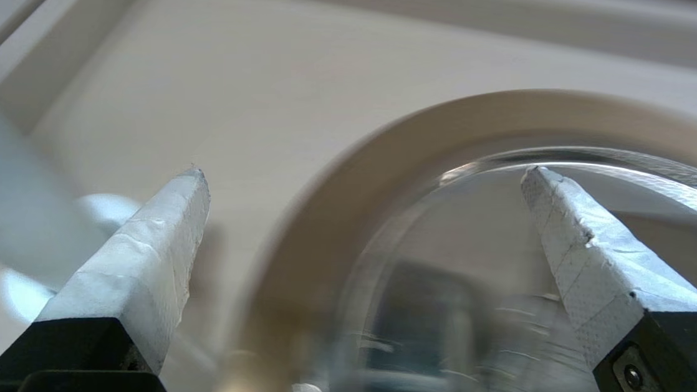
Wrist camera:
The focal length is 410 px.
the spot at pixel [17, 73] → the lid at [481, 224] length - 222 mm.
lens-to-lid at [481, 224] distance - 179 mm.
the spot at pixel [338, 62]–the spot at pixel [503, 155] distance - 104 mm.
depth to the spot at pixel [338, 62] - 231 mm.
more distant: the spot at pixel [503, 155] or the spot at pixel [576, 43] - The spot at pixel [576, 43].
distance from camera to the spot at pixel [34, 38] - 191 mm.
